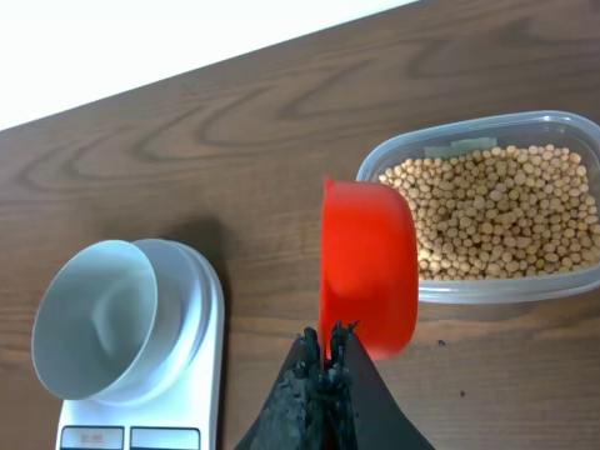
Query: i need the depth for the point at column 356, row 400
Result: The point at column 356, row 400 sits about 65 mm away.
Query: farther from camera: the beans near column 506, row 214 or the red scoop near column 370, row 270?
Result: The beans lies farther out.
Query: Depth reading at the point at column 464, row 408?
Result: Estimated at 270 mm.
Query: Estimate how far from the lens the point at column 224, row 215 is.
Result: The camera is 408 mm from the point at column 224, row 215.
Query: Which is nearer to the camera, would you say: the point at column 250, row 260 or the point at column 551, row 238?
Result: The point at column 551, row 238, it seems.
Query: What's the 3D distance the red scoop near column 370, row 270 to the beans near column 506, row 214?
Result: 185 mm
Query: Quick one: depth of the point at column 553, row 429?
Result: The depth is 248 mm.
